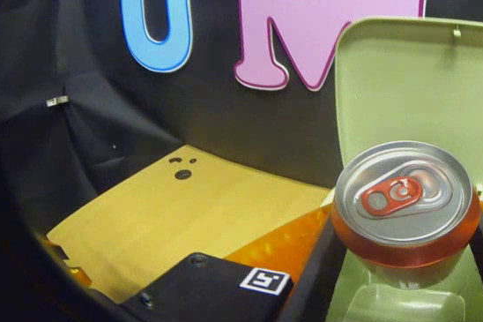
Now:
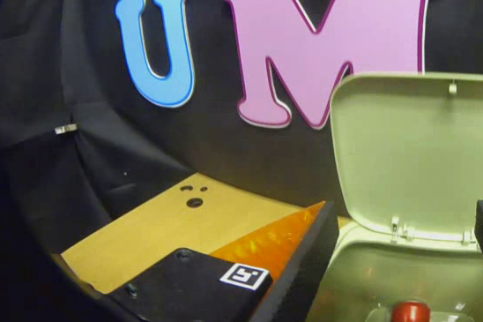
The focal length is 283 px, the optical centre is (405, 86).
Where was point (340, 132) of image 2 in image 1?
[342, 81]
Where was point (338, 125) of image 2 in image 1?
[340, 74]
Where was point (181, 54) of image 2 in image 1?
[181, 18]
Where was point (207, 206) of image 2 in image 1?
[196, 178]
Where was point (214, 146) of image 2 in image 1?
[207, 114]
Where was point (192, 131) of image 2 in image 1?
[185, 100]
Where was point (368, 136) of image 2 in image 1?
[371, 83]
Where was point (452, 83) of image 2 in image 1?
[456, 28]
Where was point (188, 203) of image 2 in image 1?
[176, 175]
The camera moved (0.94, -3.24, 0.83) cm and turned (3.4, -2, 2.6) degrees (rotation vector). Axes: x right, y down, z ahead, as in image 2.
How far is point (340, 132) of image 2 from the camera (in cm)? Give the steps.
Match in image 1: (342, 81)
Lens distortion: too large to triangulate
Depth ≈ 22.2 cm
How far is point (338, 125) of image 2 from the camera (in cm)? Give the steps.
Match in image 1: (340, 74)
Lens distortion: too large to triangulate
Depth ≈ 22.0 cm
